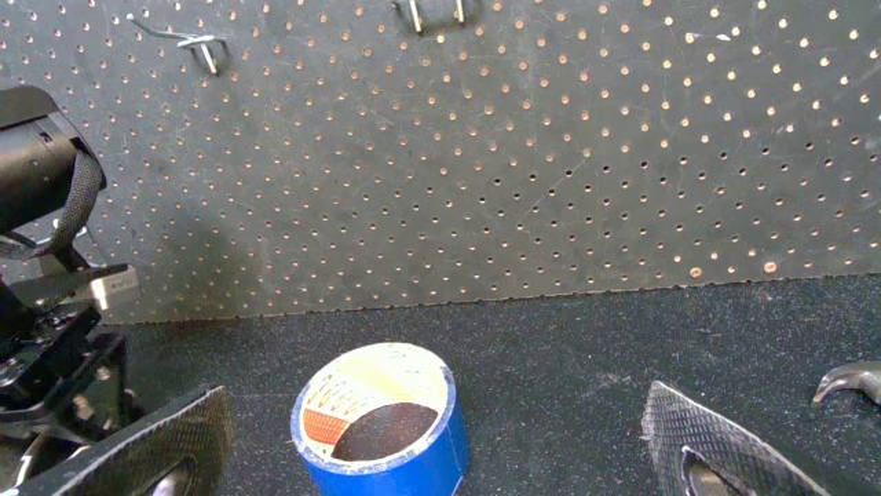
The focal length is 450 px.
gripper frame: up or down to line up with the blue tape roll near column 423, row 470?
down
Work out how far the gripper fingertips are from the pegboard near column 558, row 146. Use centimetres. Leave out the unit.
25.2
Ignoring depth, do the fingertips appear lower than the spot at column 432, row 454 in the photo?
no
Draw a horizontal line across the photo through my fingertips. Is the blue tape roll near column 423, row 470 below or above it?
below
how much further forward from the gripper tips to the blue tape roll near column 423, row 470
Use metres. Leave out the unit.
0.066
